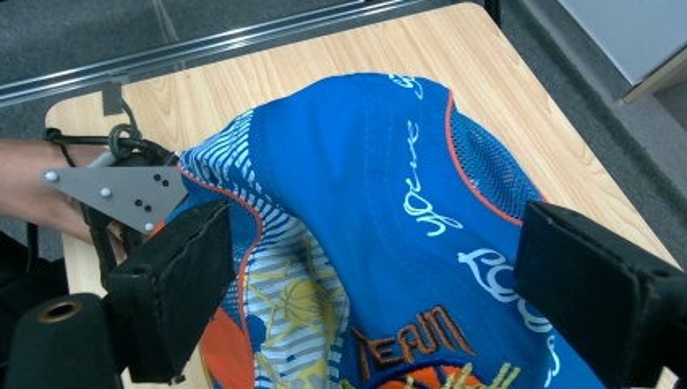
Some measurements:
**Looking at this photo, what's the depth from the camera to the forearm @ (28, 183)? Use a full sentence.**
In camera coordinates, the forearm @ (28, 183) has a depth of 27.4 centimeters.

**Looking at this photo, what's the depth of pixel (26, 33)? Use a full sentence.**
In camera coordinates, pixel (26, 33) has a depth of 119.3 centimeters.

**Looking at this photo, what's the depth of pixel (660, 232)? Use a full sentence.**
In camera coordinates, pixel (660, 232) has a depth of 110.5 centimeters.

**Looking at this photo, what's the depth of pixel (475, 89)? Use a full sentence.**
In camera coordinates, pixel (475, 89) has a depth of 46.7 centimeters.

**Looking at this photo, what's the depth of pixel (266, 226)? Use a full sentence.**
In camera coordinates, pixel (266, 226) has a depth of 11.9 centimeters.

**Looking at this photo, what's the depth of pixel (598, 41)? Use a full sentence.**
In camera coordinates, pixel (598, 41) has a depth of 127.3 centimeters.

